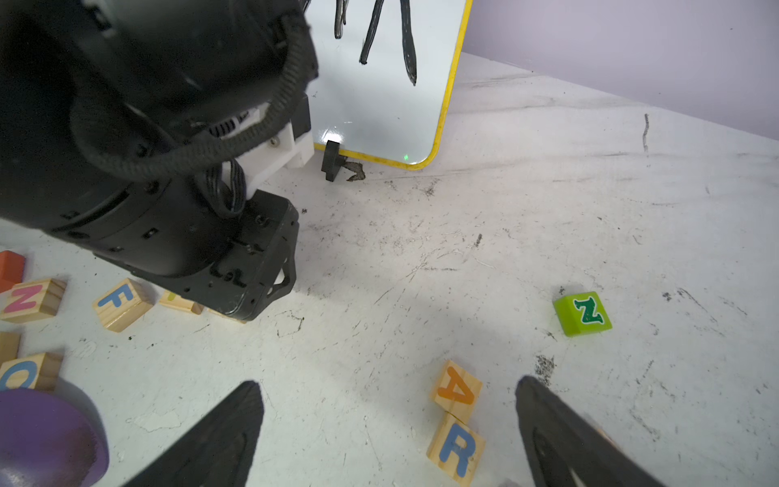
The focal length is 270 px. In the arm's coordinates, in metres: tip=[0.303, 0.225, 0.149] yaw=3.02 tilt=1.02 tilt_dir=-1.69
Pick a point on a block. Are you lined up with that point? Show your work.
Block: at (457, 390)
Where the gripper would land if it went straight down: (385, 408)
Error right in the image ≈ 0.053 m
Error up in the image ≈ 0.011 m
Image right, in the arm's axes = (cos(yaw), sin(yaw)) = (cos(3.02), sin(3.02)) = (-0.993, 0.121)
Image up, in the arm's axes = (-sin(yaw), cos(yaw)) = (-0.121, -0.993)
Move = error right × image right + error up × image up = 0.053 × (-0.993, 0.121) + 0.011 × (-0.121, -0.993) = (-0.054, -0.005) m
New position = tip + move = (0.303, 0.225) + (-0.054, -0.005) = (0.249, 0.220) m
Distance to move = √((-0.054)² + (-0.005)²) = 0.054 m
Lined up (within 0.02 m)? 0.054 ≥ 0.02, so no
